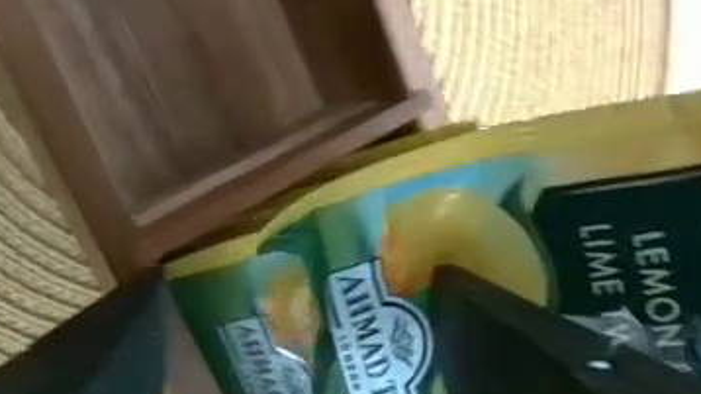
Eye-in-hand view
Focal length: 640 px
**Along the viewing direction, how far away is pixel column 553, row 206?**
It's about 9.9 cm away.

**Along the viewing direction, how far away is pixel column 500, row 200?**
It's about 10.1 cm away.

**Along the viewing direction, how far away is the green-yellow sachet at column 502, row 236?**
It's about 10.2 cm away.

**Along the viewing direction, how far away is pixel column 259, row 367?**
It's about 10.9 cm away.

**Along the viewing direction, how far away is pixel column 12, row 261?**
It's about 14.4 cm away.

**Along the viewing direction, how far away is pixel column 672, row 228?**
It's about 9.7 cm away.

